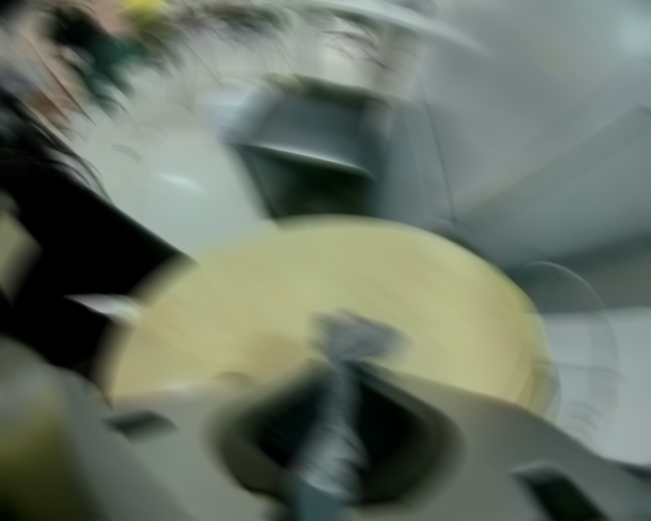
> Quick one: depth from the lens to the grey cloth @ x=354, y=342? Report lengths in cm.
About 9.3 cm.
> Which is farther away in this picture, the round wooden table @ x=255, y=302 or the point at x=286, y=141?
The point at x=286, y=141.
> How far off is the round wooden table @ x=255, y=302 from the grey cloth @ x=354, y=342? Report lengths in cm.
About 9.4 cm.
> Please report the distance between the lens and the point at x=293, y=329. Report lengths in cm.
About 14.8 cm.
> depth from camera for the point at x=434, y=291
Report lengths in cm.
About 16.2 cm.
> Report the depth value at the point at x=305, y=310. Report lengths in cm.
About 15.3 cm.
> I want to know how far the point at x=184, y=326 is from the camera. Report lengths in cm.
About 14.2 cm.
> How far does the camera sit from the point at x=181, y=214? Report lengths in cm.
About 94.6 cm.
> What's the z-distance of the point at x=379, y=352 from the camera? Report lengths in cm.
About 9.4 cm.
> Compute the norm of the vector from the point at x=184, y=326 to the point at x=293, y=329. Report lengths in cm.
About 9.9 cm.
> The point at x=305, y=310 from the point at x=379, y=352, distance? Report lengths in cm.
About 7.5 cm.
